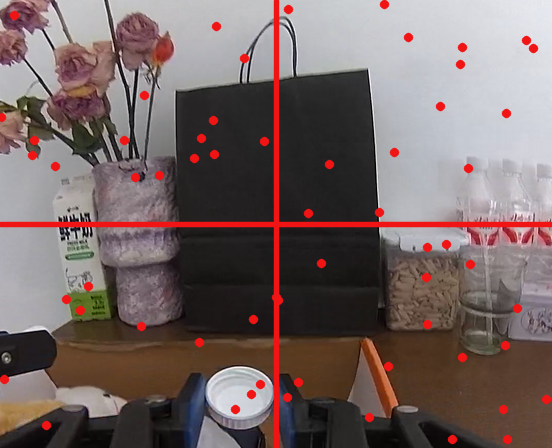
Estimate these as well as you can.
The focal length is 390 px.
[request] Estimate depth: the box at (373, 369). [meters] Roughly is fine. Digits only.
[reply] 0.25
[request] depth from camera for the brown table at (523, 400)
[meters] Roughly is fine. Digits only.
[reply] 0.28
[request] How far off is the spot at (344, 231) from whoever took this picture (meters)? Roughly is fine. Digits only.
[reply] 0.45
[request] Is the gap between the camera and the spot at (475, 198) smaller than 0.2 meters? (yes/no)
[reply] no
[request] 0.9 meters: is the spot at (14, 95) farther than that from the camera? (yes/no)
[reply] no
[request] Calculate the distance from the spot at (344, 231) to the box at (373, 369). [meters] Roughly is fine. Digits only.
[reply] 0.22
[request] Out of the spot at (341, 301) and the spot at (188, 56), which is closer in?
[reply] spot at (341, 301)
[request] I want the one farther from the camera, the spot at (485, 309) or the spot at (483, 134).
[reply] spot at (483, 134)
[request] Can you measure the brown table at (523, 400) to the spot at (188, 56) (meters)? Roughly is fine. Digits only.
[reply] 0.64
